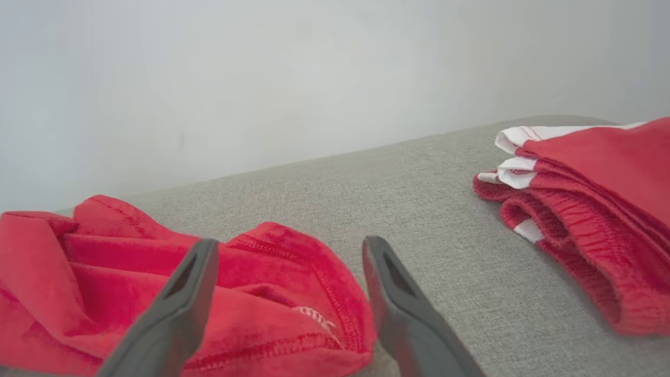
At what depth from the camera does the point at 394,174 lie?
316 millimetres

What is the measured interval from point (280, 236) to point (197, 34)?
0.362m

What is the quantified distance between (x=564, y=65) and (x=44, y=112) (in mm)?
725

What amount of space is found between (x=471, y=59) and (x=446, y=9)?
2.94 inches

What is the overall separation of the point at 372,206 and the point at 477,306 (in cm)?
11.0

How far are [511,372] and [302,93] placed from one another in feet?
1.440

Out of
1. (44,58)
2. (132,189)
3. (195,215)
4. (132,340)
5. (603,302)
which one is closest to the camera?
(132,340)

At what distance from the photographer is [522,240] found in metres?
0.219

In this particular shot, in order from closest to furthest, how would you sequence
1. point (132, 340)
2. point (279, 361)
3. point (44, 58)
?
point (132, 340) → point (279, 361) → point (44, 58)

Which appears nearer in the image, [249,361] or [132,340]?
[132,340]

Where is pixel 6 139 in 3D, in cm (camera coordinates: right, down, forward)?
(-45.6, -7.1, 46.7)

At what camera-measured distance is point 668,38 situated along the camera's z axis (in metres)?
0.563

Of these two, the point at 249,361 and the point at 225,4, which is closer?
the point at 249,361

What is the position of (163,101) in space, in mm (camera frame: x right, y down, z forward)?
(-230, -118, 488)

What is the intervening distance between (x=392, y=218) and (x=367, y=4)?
1.122 ft

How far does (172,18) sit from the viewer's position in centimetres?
45.4

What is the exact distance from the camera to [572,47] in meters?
0.549

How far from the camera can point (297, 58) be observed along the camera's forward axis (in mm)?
497

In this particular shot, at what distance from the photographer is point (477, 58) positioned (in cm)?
53.5

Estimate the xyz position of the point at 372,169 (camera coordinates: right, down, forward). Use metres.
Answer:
(0.033, -0.017, 0.333)

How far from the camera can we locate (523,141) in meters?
0.229

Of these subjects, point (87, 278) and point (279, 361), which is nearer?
point (279, 361)

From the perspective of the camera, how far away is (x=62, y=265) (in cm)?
17.9
